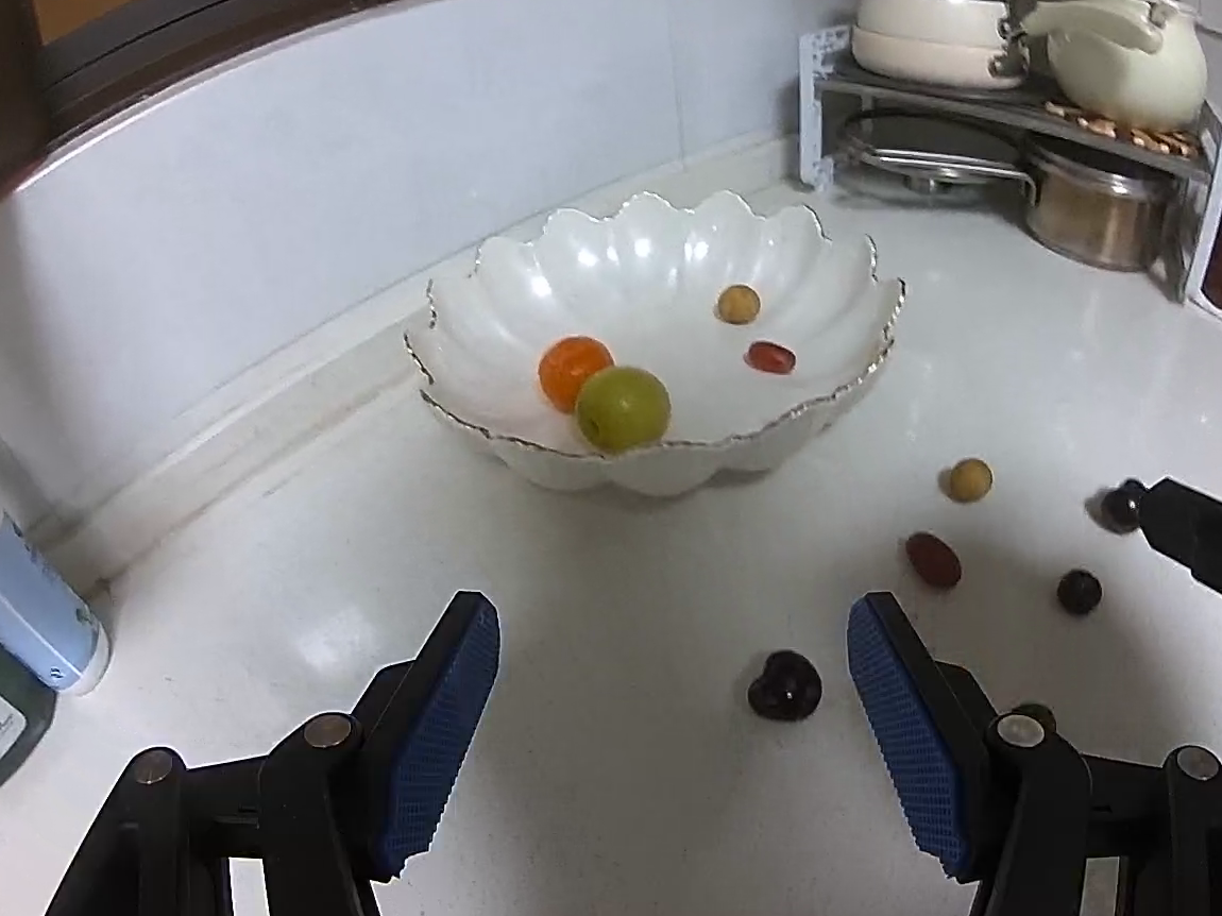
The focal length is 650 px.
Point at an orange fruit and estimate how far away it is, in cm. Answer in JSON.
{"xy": [575, 370], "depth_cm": 36.3}
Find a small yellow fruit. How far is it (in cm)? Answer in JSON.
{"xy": [740, 303], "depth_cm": 43.0}
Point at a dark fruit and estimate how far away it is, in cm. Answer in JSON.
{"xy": [784, 683], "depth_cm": 23.1}
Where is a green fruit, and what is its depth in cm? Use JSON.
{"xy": [623, 407], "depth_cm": 32.2}
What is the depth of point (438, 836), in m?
0.21
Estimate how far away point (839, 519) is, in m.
0.32
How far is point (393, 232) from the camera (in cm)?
40.6
